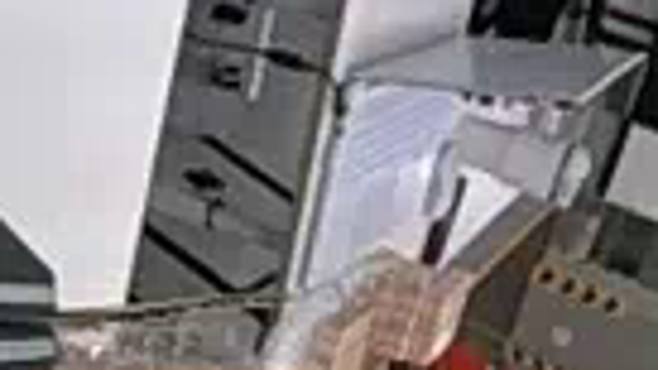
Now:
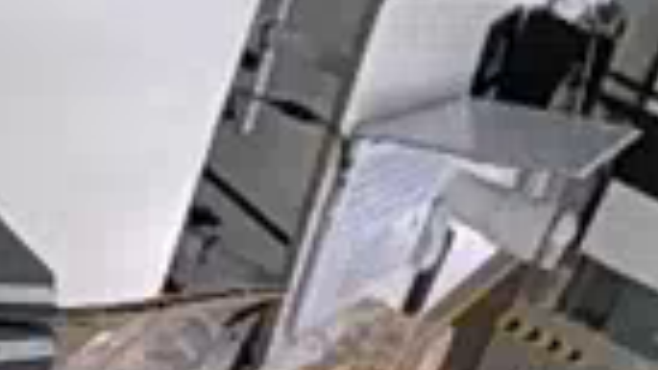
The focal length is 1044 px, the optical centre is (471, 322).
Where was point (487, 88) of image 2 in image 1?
[486, 27]
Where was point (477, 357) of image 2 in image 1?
[513, 313]
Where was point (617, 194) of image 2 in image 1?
[639, 138]
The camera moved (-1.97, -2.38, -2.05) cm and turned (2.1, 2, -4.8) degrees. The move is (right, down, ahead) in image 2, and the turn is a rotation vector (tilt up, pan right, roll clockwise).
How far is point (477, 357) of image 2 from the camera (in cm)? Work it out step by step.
Same point in image 1: (513, 313)
Lens distortion: small
With the camera's turn undone = (513, 313) rotated by (-2.1, -2, 4.8) degrees = (476, 353)
Parallax in y = 353 − 357 = -4 px, too small to triangulate
Depth by eye ≈ 856.7 cm
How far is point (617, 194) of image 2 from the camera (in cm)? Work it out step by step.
Same point in image 1: (639, 138)
Lens distortion: small
With the camera's turn undone = (639, 138) rotated by (-2.1, -2, 4.8) degrees = (614, 191)
Parallax in x = 614 − 617 = -3 px, too small to triangulate
Depth by eye ≈ 1111.1 cm
